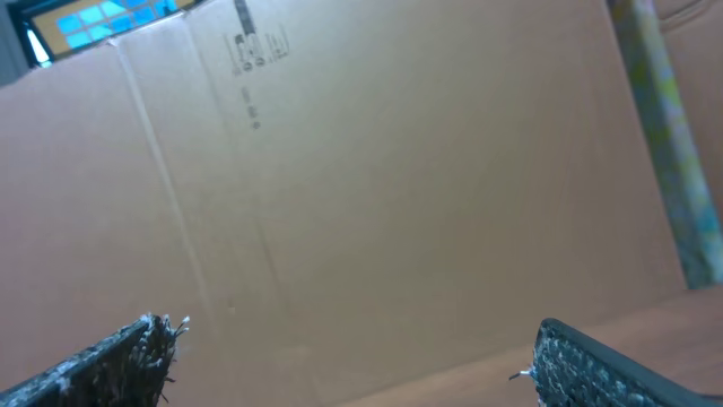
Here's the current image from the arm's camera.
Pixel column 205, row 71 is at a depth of 64.8 centimetres.
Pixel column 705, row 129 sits 58.1 centimetres from the camera.
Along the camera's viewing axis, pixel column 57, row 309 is 67.4 centimetres out.
